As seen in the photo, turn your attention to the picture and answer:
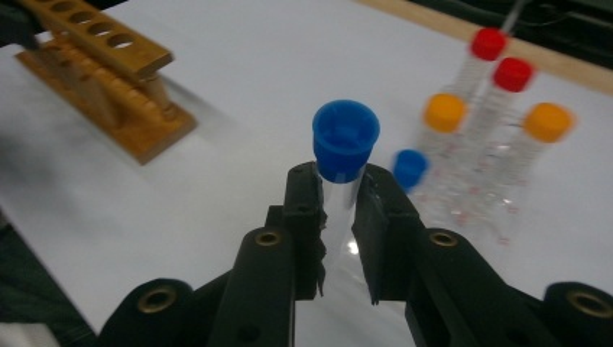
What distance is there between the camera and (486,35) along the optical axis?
0.197 metres

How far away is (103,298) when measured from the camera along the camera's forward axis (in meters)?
0.219

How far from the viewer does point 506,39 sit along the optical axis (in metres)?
0.195

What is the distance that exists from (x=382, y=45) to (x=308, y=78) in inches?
4.84

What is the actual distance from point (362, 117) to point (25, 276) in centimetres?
34.2

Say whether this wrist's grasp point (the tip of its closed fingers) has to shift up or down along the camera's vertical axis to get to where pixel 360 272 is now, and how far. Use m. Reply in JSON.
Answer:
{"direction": "down", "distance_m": 0.062}

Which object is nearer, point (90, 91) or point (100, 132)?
point (90, 91)

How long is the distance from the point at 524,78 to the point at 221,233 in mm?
228

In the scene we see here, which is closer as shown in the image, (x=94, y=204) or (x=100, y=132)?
(x=94, y=204)

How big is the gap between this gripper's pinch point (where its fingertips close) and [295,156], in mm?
190

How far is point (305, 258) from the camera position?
0.077 metres

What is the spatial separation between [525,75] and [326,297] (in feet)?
0.611

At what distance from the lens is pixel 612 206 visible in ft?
0.898

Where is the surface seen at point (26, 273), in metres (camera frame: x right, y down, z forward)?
(-0.243, 0.088, 0.272)

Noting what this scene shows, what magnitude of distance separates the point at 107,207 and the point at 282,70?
23.8 centimetres

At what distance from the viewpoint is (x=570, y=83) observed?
377 mm

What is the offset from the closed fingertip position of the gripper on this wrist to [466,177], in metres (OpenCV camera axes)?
(0.096, -0.004, 0.092)

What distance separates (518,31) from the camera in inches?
62.91

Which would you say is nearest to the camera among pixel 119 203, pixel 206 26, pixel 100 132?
pixel 119 203

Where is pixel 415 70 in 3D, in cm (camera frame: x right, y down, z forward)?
(13.5, -12.6, 38.5)

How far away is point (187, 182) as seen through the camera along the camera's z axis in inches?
11.04

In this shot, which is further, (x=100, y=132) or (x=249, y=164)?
(x=100, y=132)

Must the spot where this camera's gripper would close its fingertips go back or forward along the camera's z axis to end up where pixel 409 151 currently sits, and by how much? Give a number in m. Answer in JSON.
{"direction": "forward", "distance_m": 0.040}

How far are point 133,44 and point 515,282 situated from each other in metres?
0.354

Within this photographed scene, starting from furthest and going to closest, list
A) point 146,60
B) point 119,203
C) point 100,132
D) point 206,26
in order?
point 206,26 > point 100,132 > point 119,203 > point 146,60

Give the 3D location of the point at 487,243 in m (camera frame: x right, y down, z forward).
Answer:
(0.147, 0.057, 0.252)

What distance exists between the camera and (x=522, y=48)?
1.487 feet
